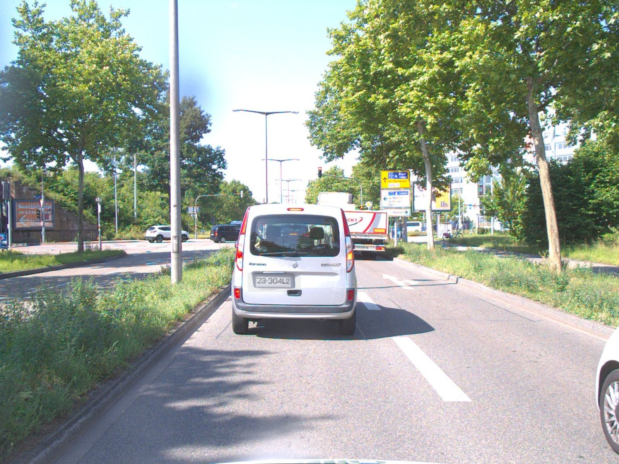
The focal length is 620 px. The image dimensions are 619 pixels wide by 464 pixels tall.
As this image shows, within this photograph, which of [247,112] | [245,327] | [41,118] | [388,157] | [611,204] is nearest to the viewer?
[245,327]

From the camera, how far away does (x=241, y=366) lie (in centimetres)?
774

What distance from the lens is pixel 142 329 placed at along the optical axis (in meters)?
7.13

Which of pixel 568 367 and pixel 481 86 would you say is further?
pixel 481 86

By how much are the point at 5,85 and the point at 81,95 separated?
3853 mm

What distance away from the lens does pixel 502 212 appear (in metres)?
40.6

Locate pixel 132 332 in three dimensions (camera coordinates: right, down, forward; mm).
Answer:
(-2011, 1087, 7084)

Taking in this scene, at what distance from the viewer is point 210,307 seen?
1109cm

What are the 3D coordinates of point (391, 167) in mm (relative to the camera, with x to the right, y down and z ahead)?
(5842, -4395, 44668)

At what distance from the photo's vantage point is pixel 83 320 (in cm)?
637

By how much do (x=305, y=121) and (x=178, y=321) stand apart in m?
35.5

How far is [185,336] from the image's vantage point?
851 centimetres

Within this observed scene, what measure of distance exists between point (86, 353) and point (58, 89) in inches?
1025

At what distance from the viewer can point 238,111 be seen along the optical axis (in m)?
49.7

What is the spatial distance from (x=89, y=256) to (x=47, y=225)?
1441 inches

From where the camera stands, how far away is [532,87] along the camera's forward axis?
52.4 feet

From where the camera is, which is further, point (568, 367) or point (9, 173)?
point (9, 173)

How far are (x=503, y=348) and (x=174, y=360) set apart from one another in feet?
13.8

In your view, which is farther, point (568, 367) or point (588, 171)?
point (588, 171)

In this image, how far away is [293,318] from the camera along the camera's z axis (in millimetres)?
7990

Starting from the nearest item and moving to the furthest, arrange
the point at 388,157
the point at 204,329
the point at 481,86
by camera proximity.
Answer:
1. the point at 204,329
2. the point at 481,86
3. the point at 388,157

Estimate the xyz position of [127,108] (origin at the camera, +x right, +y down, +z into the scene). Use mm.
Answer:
(-8816, -5732, 30220)

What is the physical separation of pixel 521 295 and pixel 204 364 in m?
8.29
